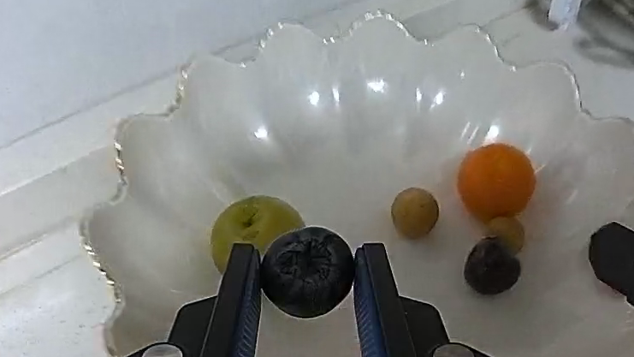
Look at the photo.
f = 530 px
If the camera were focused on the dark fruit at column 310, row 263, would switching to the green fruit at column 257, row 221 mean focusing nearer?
No.
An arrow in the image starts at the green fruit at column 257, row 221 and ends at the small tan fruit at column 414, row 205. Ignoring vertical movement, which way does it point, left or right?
Right.
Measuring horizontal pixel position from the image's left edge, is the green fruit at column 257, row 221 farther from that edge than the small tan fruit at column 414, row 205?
No.
